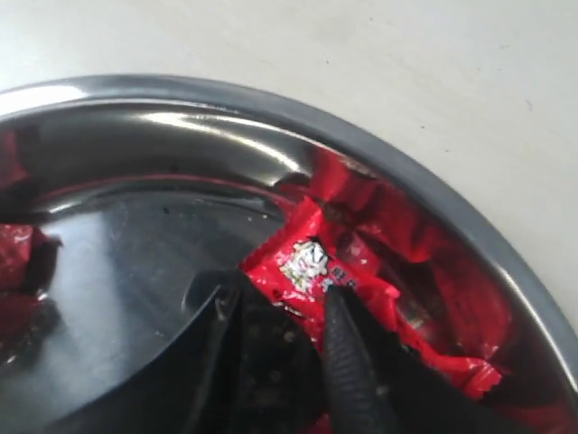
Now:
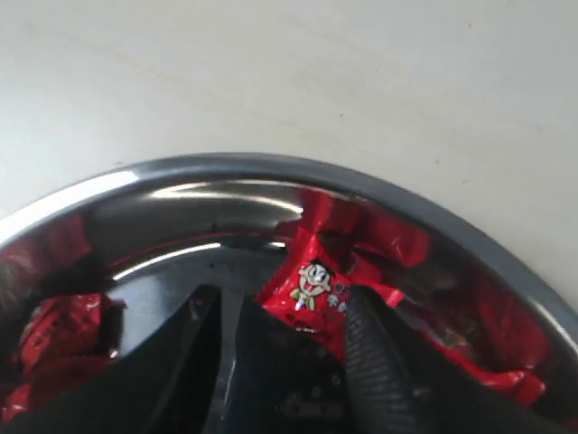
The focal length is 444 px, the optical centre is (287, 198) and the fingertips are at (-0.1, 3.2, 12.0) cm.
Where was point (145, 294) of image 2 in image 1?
[86, 233]
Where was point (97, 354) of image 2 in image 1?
[23, 294]
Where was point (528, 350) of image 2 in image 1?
[495, 341]
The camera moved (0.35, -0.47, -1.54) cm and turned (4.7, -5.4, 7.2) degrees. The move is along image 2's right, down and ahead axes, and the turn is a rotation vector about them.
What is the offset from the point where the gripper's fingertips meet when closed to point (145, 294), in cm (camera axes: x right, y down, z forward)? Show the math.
Same point in image 1: (86, 233)
Lens distortion: small
Without the rotation = (86, 233) rotated by (-4.7, 5.4, -7.2) degrees = (140, 290)
Shift in x = 140 − 145 = -5 px, too small to triangulate
Depth by eye ≈ 15.9 cm
Right of the camera = (x − centre x) × depth / focal length = (145 − 287) × 15.9 / 444 = -5.1 cm
Down from the camera = (y − centre y) × depth / focal length = (294 − 198) × 15.9 / 444 = 3.4 cm
Offset = (right, down, depth) − fingertips = (-5.1, 3.4, 15.9) − (-0.1, 3.2, 12.0) = (-5.0, 0.2, 3.9) cm
Is that point where the fingertips would close? no
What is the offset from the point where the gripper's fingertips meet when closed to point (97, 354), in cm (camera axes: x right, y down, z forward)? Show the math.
Same point in image 1: (23, 294)
Lens distortion: small
Without the rotation = (23, 294) rotated by (-4.7, 5.4, -7.2) degrees = (87, 356)
Shift in x = 87 − 97 = -10 px
Pixels from centre = 87 − 287 = -200 px
Depth = (focal length × move right − pixels from centre × move ahead) / shift = (444 × 0.35 − (-200) × (-1.54)) / (-10) = (155.4 − 308) / (-10) = -152.6 / (-10) = 15.3 cm
Right of the camera = (x − centre x) × depth / focal length = (97 − 287) × 15.3 / 444 = -6.5 cm
Down from the camera = (y − centre y) × depth / focal length = (354 − 198) × 15.3 / 444 = 5.4 cm
Offset = (right, down, depth) − fingertips = (-6.5, 5.4, 15.3) − (-0.1, 3.2, 12.0) = (-6.4, 2.2, 3.3) cm
Is that point where the fingertips would close? no
